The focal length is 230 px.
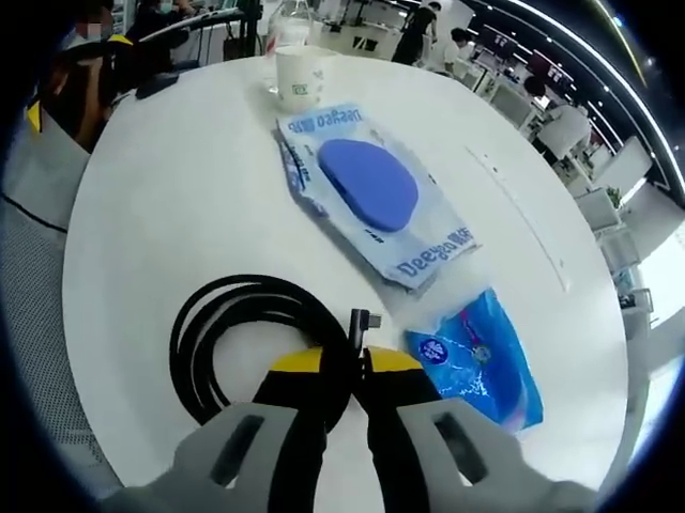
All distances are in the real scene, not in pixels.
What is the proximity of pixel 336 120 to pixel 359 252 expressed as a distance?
166mm

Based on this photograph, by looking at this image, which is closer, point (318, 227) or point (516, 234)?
point (318, 227)

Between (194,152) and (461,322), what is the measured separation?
0.283m

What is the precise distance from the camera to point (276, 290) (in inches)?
5.07

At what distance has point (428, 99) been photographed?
1.287 feet

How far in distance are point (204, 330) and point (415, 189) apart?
0.668 ft

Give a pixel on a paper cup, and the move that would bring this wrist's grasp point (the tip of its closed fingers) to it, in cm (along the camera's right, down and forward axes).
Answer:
(300, 75), offset (-6.2, -25.1, 6.2)

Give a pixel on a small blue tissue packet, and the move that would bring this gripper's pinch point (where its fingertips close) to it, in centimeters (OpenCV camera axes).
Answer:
(476, 358), offset (8.1, 2.0, 0.0)

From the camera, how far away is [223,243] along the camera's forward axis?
14.6 cm

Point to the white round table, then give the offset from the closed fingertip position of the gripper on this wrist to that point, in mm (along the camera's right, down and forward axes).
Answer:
(161,160), offset (-209, -153, 39)

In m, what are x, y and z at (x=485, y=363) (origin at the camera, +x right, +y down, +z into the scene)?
(0.099, 0.080, 0.124)

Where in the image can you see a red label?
(272, 44)

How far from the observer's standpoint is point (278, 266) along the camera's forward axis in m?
0.149

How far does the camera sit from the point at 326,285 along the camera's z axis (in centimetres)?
15.1

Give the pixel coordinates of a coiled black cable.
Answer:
[230, 331]

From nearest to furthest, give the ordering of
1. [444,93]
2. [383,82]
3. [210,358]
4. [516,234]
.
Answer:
[210,358] < [516,234] < [383,82] < [444,93]

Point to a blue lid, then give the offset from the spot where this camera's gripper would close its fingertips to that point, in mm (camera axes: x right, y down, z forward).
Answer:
(369,187), offset (9, -111, 60)

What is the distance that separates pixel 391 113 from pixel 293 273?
0.964 ft

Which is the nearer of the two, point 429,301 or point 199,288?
point 199,288

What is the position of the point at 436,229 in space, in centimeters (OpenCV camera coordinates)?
(7.7, -2.0, 18.3)

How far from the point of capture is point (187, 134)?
0.192 meters

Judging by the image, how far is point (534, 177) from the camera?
37.5cm

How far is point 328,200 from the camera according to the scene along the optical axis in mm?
175
